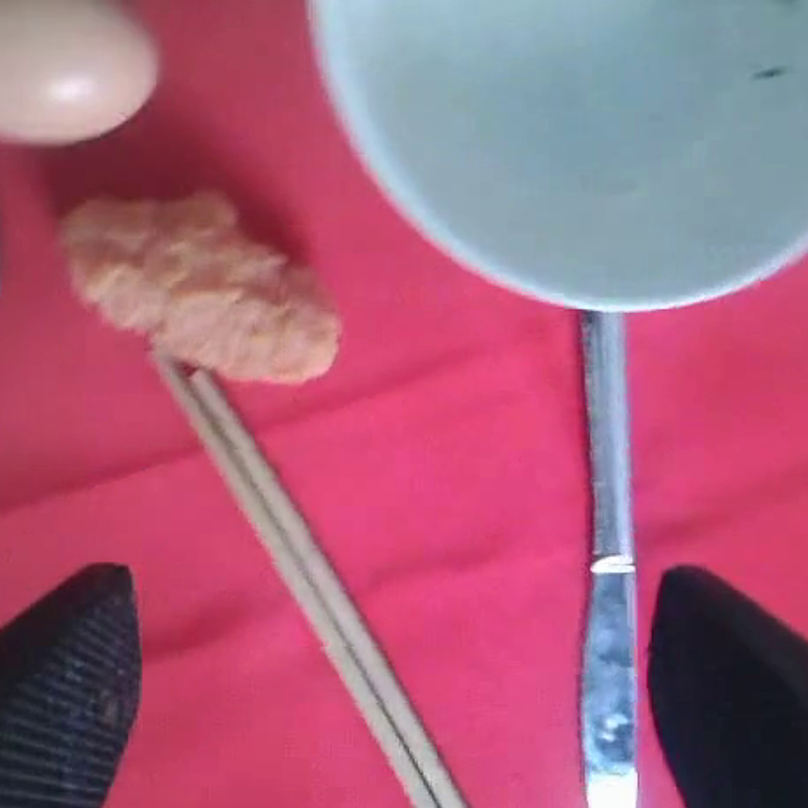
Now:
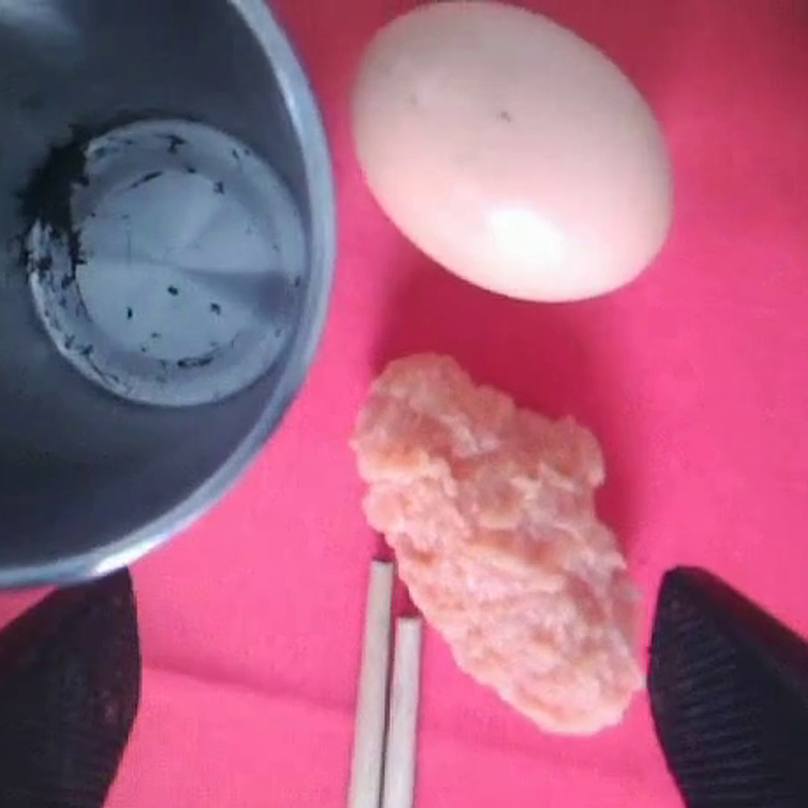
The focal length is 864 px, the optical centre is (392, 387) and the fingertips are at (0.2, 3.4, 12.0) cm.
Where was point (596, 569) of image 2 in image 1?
[262, 271]
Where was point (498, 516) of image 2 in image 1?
[175, 274]
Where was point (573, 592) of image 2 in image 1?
[253, 292]
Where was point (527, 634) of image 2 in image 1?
[246, 334]
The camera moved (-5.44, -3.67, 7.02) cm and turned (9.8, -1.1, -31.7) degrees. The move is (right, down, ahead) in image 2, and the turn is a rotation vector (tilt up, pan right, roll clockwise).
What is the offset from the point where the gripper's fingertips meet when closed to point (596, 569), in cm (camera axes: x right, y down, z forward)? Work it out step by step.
In image 1: (262, 271)
Lens distortion: small
With the camera's turn undone = (262, 271) rotated by (-9.8, 1.1, 31.7) degrees = (319, 367)
Parallax in x = 319 - 596 = -277 px
Pixels from centre = 319 - 392 = -73 px
Depth = (focal length * move right - pixels from centre * move ahead) / parallax = (864 * (-5.44) - (-73) * 7.02) / (-277) = (-4700.16 - (-512.46)) / (-277) = -4187.7 / (-277) = 15.1 cm
Right of the camera = (x - centre x) * depth / focal length = (596 - 392) * 15.1 / 864 = 3.6 cm
Down from the camera = (y - centre y) * depth / focal length = (569 - 387) * 15.1 / 864 = 3.2 cm
From the fingertips = (right, down, depth) - fingertips = (3.6, 3.2, 15.1) - (0.2, 3.4, 12.0) = (3.4, -0.2, 3.1) cm
Is that point where the fingertips would close? no
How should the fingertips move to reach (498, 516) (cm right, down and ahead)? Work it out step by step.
In image 1: (175, 274)
Lens distortion: small
With the camera's turn undone = (175, 274) rotated by (-9.8, 1.1, 31.7) degrees = (246, 325)
Parallax in x = 246 - 498 = -252 px
Pixels from centre = 246 - 392 = -146 px
Depth = (focal length * move right - pixels from centre * move ahead) / parallax = (864 * (-5.44) - (-146) * 7.02) / (-252) = (-4700.16 - (-1024.92)) / (-252) = -3675.24 / (-252) = 14.6 cm
Right of the camera = (x - centre x) * depth / focal length = (498 - 392) * 14.6 / 864 = 1.8 cm
Down from the camera = (y - centre y) * depth / focal length = (516 - 387) * 14.6 / 864 = 2.2 cm
From the fingertips = (right, down, depth) - fingertips = (1.8, 2.2, 14.6) - (0.2, 3.4, 12.0) = (1.6, -1.2, 2.6) cm
Is that point where the fingertips would close? no
